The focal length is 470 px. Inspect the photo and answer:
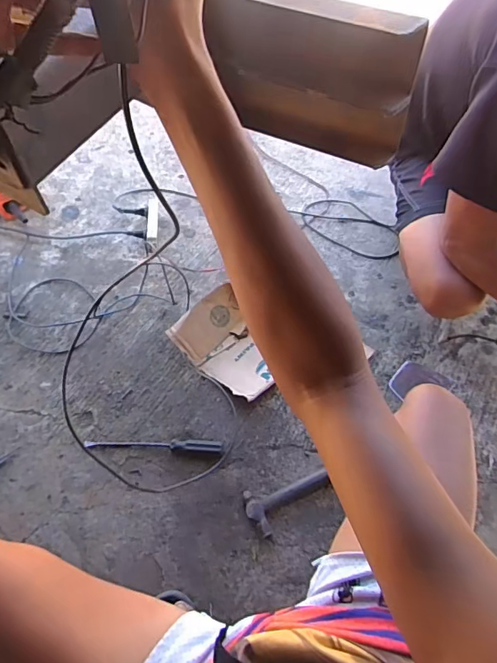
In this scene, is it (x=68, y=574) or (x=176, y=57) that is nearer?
(x=176, y=57)

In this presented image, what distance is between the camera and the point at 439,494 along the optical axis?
0.280m

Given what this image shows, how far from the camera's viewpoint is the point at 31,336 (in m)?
1.079

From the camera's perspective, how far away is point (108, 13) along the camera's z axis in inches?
8.96

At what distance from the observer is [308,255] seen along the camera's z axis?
1.098 feet

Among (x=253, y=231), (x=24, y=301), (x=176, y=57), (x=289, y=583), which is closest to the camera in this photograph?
(x=176, y=57)

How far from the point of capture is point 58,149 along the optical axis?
19.31 inches

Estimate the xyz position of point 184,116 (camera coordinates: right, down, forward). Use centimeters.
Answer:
(-4.2, -14.1, 30.6)

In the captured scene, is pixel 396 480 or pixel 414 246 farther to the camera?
pixel 414 246

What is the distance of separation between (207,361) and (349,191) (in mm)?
697

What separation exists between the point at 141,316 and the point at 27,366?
0.274m

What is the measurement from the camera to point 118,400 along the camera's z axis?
3.292 feet

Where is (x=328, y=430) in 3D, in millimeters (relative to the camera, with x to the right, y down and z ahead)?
(56, 70, 330)

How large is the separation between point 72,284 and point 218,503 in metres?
0.639

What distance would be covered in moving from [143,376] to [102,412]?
0.114 metres

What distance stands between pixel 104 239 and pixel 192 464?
651 mm

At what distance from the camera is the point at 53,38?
24.6 centimetres

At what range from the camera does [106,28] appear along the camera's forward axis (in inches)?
9.11

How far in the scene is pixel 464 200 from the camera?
2.321 ft

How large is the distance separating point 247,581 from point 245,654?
13.51 inches

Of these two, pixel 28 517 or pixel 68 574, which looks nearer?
pixel 68 574

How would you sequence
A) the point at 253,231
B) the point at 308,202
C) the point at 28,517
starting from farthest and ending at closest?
the point at 308,202 → the point at 28,517 → the point at 253,231

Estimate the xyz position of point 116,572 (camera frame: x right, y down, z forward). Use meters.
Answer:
(-0.236, 0.430, 0.832)
